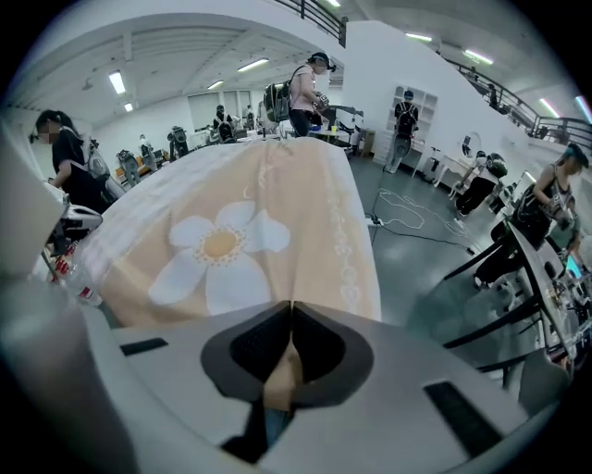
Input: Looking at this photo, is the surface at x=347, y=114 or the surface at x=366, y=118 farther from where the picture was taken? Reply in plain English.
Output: Of the surface at x=347, y=114 and the surface at x=366, y=118, the more remote from the camera is the surface at x=366, y=118.
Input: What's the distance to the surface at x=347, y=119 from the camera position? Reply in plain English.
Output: The camera sees the surface at x=347, y=119 at a depth of 2.12 m.
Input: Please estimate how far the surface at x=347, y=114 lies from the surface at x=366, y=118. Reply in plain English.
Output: The surface at x=347, y=114 and the surface at x=366, y=118 sit about 1.20 m from each other.
